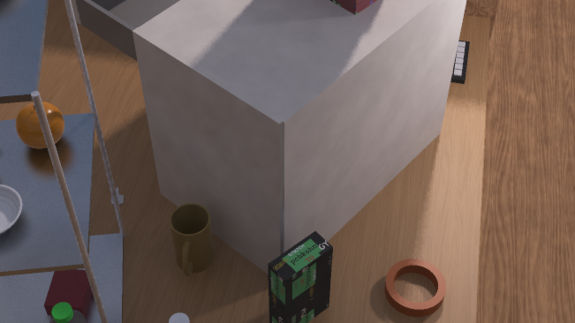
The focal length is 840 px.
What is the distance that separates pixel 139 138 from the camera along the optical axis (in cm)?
170.2

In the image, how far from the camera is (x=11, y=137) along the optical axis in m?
1.26

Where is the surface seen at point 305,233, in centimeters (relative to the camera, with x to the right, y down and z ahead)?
(3.0, 12.3, 143.2)

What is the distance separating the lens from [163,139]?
1.46 metres

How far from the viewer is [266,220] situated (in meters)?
1.37

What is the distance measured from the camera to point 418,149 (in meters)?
1.66

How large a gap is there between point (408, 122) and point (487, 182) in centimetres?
100.4

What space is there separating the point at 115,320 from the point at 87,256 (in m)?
0.35

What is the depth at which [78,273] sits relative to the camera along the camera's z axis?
143.3cm

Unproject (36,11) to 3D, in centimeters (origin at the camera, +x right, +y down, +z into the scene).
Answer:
(-29.3, -17.6, 96.7)

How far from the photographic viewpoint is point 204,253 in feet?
4.78

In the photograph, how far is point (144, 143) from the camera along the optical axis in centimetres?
169.4

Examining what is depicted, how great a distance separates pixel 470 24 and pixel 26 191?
3.783 ft

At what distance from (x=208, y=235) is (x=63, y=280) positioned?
26.0cm

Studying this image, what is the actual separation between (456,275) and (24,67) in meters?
0.88

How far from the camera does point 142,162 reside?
1.66 metres

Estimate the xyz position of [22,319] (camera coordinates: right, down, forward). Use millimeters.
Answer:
(-449, 267, 1410)
